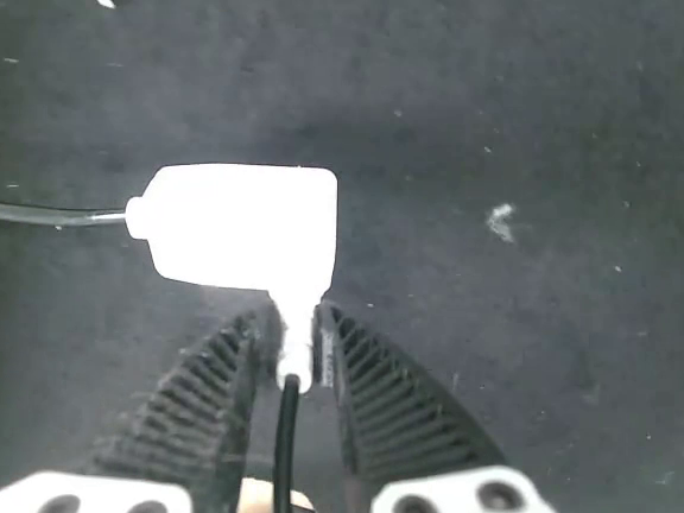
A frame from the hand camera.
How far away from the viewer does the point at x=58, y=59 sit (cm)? ~17.0 cm.
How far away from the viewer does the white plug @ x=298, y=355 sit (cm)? ~13.5 cm.
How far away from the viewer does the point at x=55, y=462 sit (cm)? ~24.3 cm.
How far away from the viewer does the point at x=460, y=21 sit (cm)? ~16.4 cm.
